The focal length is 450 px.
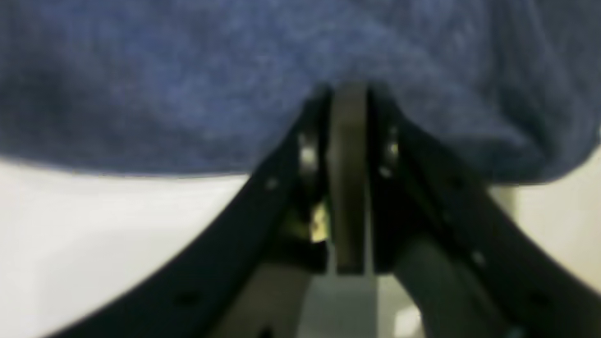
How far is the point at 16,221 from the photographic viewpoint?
13.9 cm

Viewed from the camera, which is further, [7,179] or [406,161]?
[7,179]

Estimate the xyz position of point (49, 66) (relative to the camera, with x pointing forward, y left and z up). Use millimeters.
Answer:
(125, 61, 26)

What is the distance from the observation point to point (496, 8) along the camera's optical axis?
108 mm

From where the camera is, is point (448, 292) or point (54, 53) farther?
point (54, 53)

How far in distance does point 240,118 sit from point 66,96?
0.043 meters

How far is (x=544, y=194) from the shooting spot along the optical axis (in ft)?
0.368

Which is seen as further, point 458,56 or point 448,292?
point 458,56

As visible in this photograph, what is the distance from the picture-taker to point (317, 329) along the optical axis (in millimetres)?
128

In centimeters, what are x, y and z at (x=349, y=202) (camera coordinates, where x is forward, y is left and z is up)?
(9.7, -1.1, -0.7)

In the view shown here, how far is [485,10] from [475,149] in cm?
3.7

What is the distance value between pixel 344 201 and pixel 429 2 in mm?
59

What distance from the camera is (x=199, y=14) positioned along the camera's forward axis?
120mm

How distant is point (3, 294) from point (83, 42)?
7.3cm

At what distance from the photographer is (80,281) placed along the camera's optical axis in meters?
0.138

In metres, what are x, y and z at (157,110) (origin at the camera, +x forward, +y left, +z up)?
(0.123, 0.035, 0.015)

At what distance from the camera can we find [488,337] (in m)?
0.059

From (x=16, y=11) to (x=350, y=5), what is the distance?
83 mm

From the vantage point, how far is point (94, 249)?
0.137 meters

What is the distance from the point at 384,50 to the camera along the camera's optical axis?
11.6 centimetres

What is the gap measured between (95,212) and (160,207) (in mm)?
19
